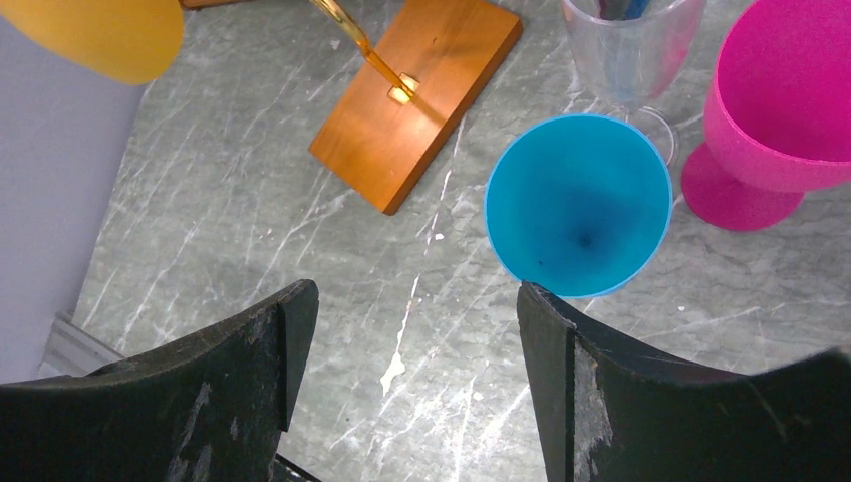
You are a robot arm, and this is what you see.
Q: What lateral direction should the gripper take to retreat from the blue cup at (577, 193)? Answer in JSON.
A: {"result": "left"}
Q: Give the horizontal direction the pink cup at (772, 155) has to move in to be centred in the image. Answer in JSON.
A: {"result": "left"}
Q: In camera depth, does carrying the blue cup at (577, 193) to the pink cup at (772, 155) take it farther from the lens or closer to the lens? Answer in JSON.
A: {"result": "closer"}
